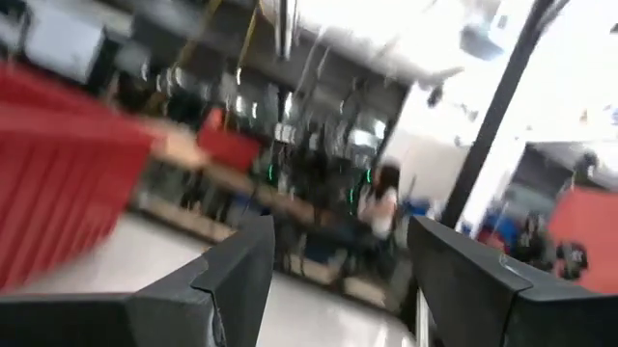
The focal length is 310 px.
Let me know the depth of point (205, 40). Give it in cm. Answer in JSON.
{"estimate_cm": 403.7}
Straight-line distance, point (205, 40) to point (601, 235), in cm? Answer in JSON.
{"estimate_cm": 441.7}
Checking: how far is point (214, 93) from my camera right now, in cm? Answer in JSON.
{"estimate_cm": 407.9}
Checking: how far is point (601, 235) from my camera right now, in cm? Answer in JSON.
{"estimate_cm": 206.3}
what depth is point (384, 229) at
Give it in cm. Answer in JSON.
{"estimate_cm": 266.2}
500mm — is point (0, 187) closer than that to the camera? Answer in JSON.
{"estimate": true}
